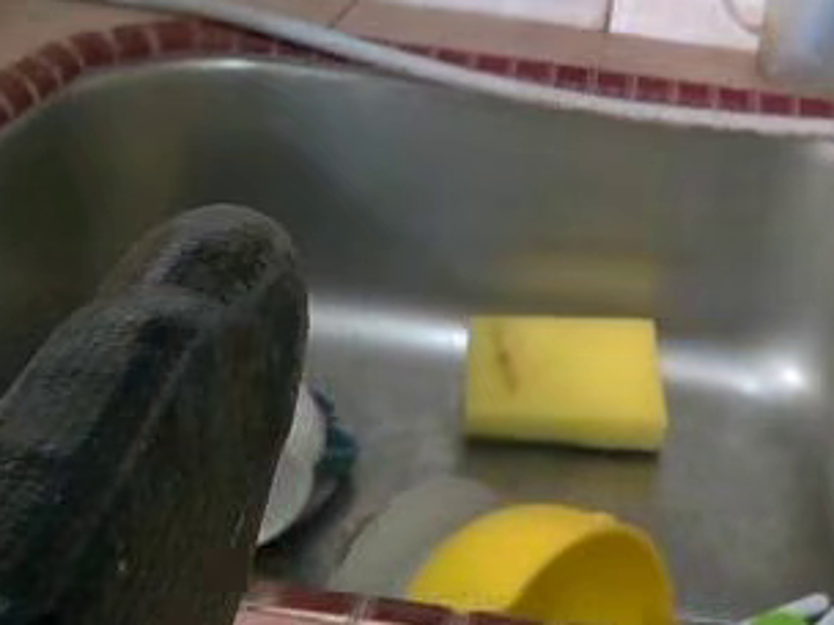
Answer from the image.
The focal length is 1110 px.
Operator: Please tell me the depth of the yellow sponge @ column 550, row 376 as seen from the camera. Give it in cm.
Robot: 51.7
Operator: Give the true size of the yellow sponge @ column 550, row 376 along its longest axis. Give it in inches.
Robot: 3.5
